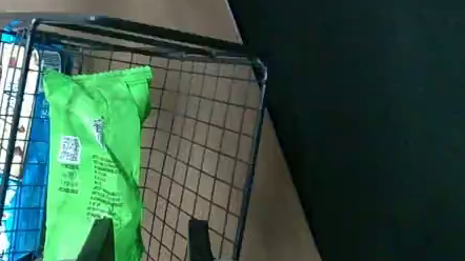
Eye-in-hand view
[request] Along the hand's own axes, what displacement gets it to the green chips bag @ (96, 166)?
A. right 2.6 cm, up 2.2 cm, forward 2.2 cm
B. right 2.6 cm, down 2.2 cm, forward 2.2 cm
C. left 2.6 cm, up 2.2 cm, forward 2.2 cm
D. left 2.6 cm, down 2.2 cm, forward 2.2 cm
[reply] C. left 2.6 cm, up 2.2 cm, forward 2.2 cm
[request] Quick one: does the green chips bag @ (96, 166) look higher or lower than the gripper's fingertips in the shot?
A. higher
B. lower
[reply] A. higher
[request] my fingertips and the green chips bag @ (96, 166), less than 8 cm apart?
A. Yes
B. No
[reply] A. Yes
